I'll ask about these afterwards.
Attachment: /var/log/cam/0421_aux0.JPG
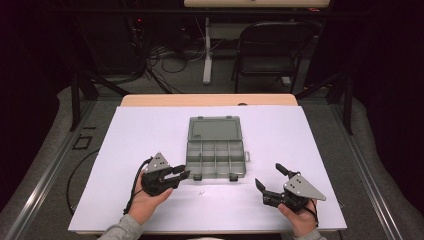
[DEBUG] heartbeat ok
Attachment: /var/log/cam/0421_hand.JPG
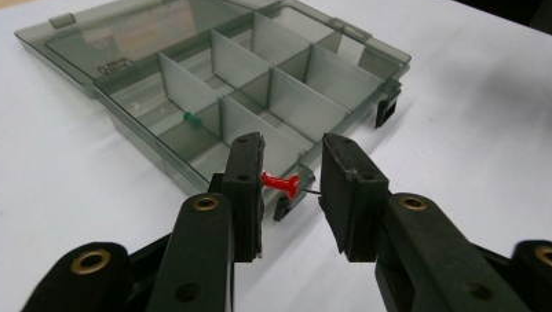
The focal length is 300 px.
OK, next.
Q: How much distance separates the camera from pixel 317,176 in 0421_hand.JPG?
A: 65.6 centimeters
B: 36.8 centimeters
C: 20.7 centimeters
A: C
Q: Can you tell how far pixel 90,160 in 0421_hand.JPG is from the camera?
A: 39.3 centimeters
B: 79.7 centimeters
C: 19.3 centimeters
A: C
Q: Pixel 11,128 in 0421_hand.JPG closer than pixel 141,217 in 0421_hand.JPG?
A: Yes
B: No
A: B
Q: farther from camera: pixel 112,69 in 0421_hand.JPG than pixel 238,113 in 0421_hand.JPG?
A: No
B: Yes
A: B
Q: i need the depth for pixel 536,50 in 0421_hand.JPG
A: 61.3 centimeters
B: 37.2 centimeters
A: B
